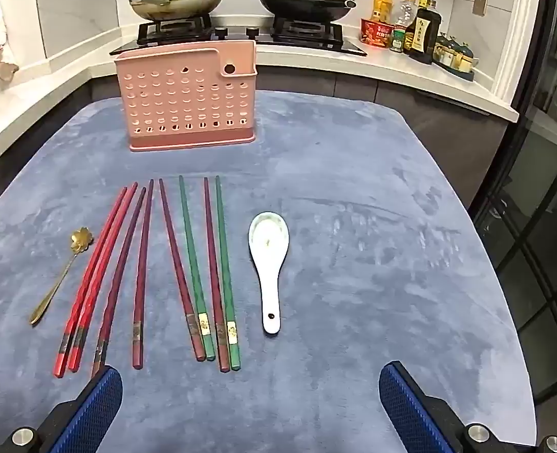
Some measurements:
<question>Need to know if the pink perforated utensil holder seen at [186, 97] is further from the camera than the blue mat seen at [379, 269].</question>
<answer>Yes.</answer>
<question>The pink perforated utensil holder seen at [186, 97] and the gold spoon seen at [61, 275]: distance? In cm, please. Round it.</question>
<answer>Roughly 27 cm.</answer>
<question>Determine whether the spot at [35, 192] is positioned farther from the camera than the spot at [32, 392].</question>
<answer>Yes.</answer>
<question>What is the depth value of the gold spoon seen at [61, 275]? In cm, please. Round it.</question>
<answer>Roughly 26 cm.</answer>
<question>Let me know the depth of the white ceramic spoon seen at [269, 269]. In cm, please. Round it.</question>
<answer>Roughly 28 cm.</answer>
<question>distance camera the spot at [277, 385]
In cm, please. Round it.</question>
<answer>Roughly 21 cm.</answer>
